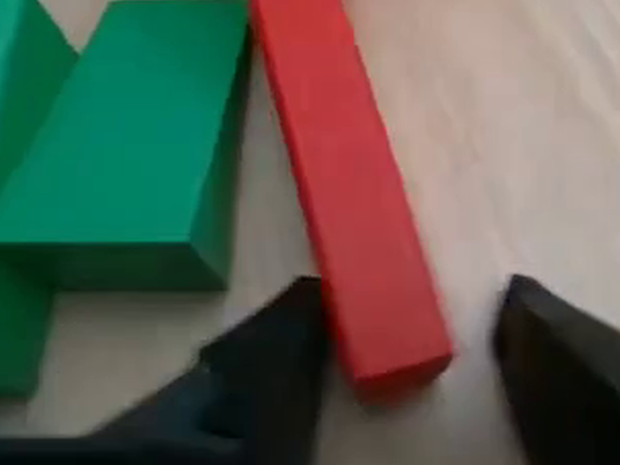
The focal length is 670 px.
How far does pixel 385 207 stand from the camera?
0.09 meters

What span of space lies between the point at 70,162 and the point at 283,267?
35 millimetres

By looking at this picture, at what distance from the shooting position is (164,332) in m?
0.10

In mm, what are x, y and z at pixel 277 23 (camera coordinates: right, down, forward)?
(-5, -31, 97)

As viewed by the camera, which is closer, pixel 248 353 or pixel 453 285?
pixel 248 353

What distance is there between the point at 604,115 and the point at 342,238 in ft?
0.18

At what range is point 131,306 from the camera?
0.11 metres

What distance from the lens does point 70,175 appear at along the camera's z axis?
9.5 centimetres

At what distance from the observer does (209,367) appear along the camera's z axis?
0.07 meters

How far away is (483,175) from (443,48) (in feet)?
0.08

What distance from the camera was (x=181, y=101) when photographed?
0.10 meters

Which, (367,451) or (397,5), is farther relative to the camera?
(397,5)

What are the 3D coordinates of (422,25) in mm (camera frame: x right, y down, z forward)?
(21, -38, 118)

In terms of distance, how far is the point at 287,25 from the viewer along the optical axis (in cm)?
9.6

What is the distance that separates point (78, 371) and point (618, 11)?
10.9 centimetres

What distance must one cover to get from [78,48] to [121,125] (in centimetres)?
3.2

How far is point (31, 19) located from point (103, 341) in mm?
50

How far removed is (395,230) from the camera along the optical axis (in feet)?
0.28

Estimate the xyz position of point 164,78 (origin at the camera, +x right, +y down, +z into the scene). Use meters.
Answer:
(-0.023, -0.025, 0.107)

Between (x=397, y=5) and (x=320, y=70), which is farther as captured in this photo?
(x=397, y=5)

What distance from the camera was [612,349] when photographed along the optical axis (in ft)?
0.25
